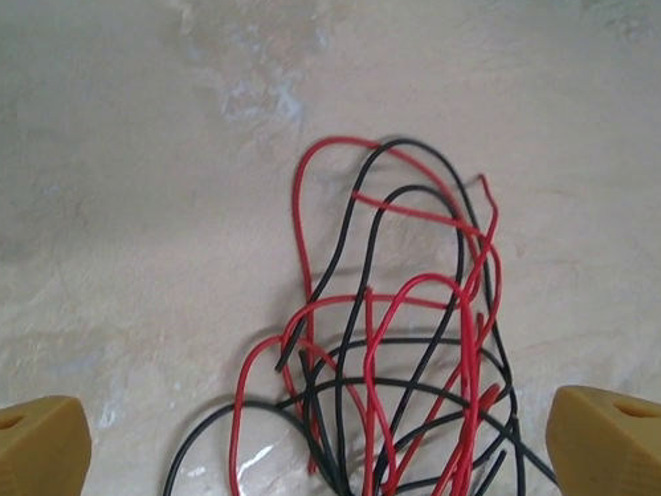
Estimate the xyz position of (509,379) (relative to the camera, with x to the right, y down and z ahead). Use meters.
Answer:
(0.097, 0.072, 0.288)

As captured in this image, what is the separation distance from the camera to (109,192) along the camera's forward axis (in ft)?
0.710

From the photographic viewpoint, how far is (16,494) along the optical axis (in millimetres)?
74

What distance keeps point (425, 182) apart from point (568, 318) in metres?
0.129

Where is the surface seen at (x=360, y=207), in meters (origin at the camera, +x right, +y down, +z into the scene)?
(0.016, -0.021, 0.269)

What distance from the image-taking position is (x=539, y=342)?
313mm

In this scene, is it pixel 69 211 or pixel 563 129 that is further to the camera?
pixel 563 129

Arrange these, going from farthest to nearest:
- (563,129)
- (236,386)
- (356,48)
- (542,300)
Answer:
(563,129) → (542,300) → (356,48) → (236,386)

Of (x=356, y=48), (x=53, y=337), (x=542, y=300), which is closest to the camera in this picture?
(x=53, y=337)

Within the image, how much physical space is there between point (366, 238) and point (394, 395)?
0.082m

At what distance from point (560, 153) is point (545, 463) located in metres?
0.189

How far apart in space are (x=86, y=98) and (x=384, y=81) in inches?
6.03

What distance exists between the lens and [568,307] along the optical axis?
32.6 centimetres

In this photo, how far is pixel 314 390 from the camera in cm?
24.3

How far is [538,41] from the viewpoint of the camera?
1.101 ft

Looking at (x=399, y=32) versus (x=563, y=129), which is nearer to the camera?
(x=399, y=32)

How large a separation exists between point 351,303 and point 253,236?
60mm

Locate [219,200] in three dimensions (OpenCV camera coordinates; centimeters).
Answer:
(-5.2, -2.2, 23.7)

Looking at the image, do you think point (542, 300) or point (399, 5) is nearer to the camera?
point (399, 5)

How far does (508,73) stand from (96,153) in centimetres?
24.6

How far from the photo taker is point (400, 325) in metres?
0.273

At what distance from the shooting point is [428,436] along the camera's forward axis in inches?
10.81

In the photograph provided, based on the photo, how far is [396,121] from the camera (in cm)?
28.3
